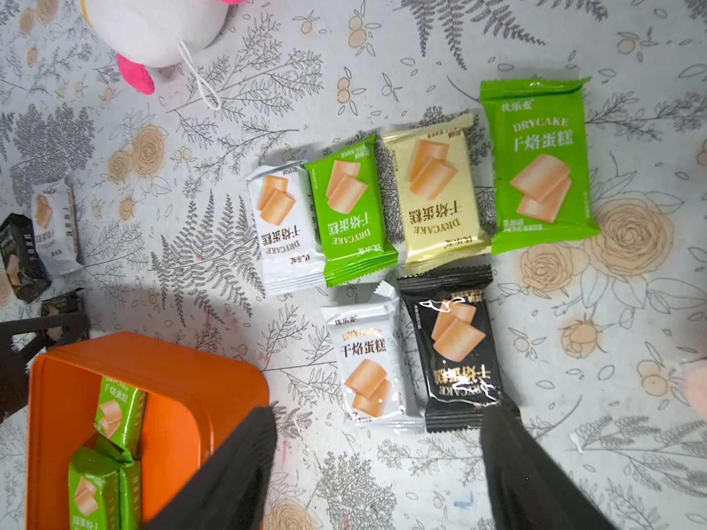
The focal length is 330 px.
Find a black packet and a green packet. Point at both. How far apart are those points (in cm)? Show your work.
Black packet: at (465, 385), depth ≈ 18.2 cm
Green packet: at (533, 109), depth ≈ 16.8 cm
Offset across the image ≈ 14.2 cm
Depth offset = 18.2 − 16.8 = 1.4 cm
Straight-line distance = √(offset across the image² + depth offset²) = √(14.2² + 1.4²) = 14.3 cm
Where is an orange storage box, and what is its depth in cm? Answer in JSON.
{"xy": [205, 391], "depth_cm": 21.2}
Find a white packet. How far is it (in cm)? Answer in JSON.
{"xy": [290, 246], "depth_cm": 22.5}
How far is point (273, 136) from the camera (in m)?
0.246
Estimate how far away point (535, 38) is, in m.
0.184
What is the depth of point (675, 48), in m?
0.162
